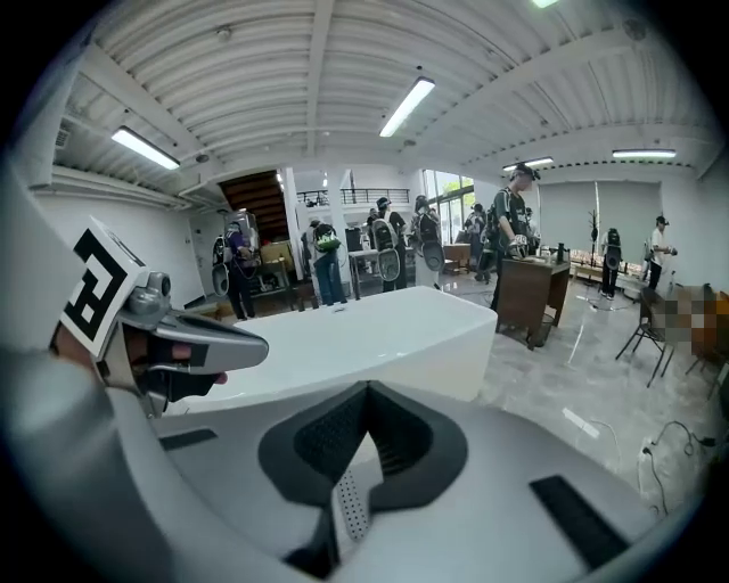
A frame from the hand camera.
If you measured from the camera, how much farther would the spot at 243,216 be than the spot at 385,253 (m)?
0.41 metres
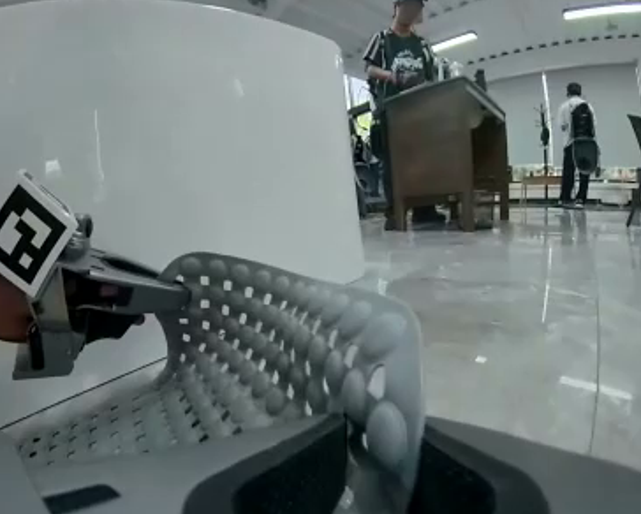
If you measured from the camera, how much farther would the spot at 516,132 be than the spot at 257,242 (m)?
3.44 metres
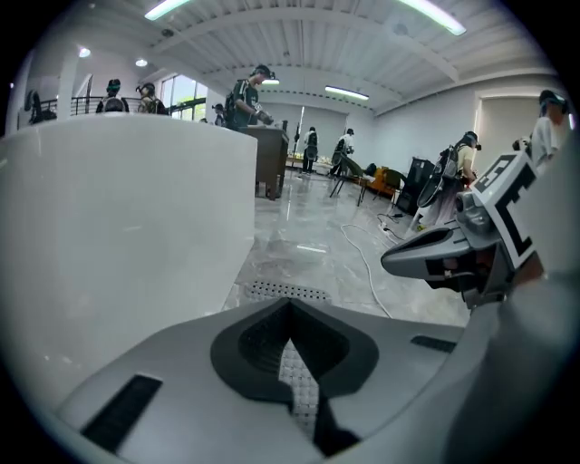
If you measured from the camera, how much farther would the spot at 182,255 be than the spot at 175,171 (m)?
0.06 metres
